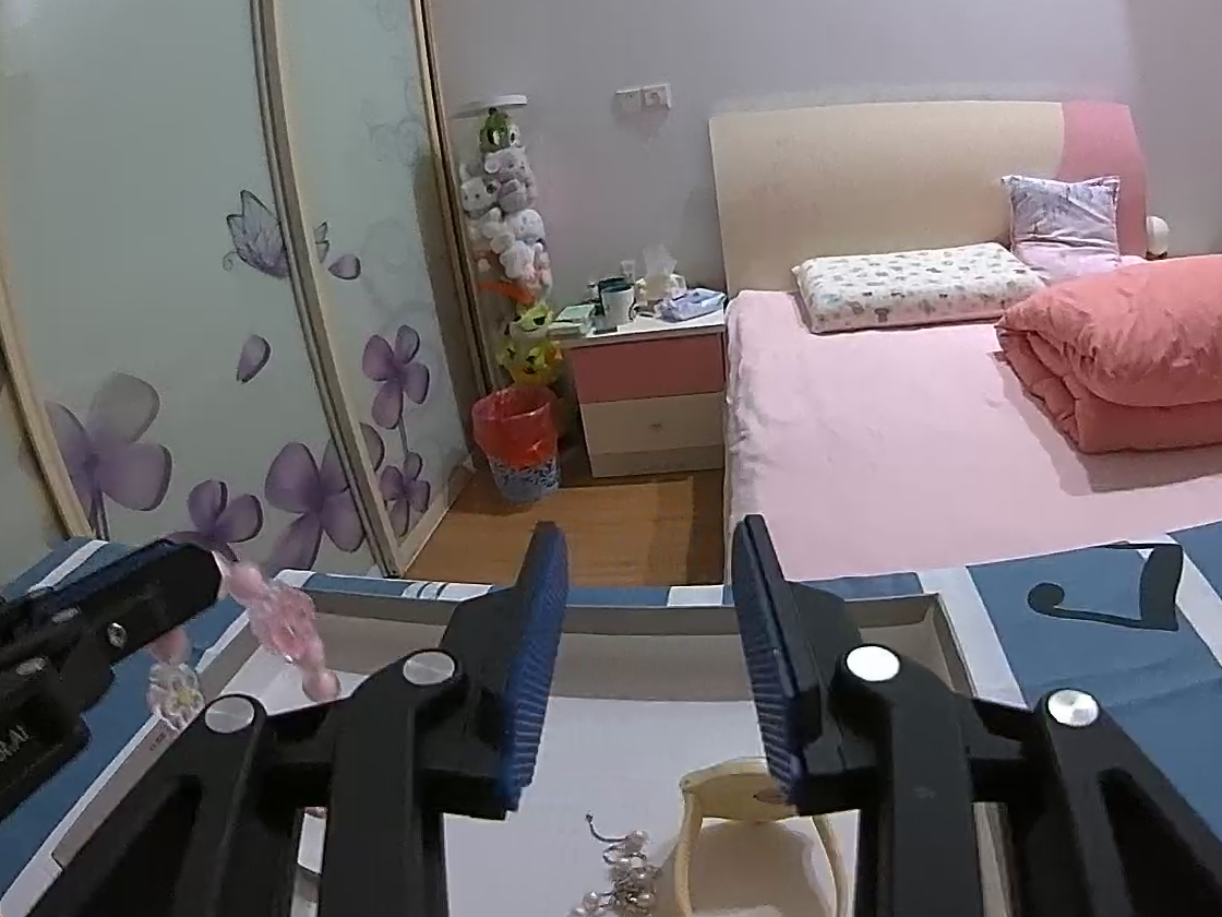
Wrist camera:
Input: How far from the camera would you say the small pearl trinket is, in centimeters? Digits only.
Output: 18.2
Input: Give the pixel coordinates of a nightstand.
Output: [647, 393]
